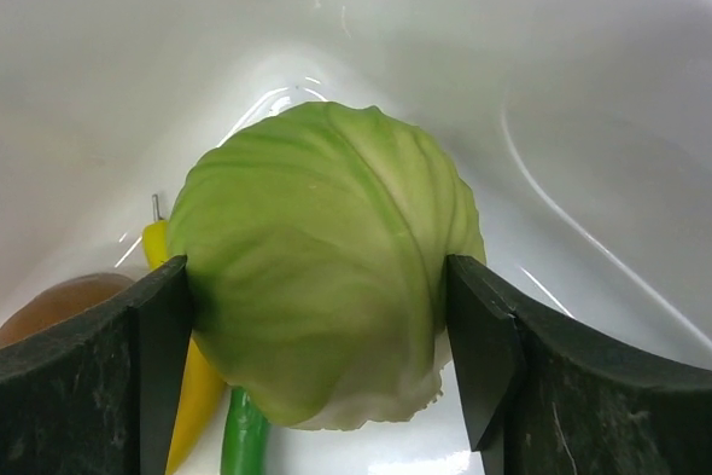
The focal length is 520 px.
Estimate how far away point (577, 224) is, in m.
0.182
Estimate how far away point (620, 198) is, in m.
0.148
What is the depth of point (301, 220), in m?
0.126
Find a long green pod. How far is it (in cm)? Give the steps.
Pixel: (245, 440)
Opposite edges: (224, 437), (266, 440)
Span in the image = sqrt((266 - 224)^2 + (440 - 437)^2) = 42 px
Physical span ≈ 1.5 cm
Distance from the camera = focal length * physical span / span in the image = 520 * 1.5 / 42 = 18.6 cm
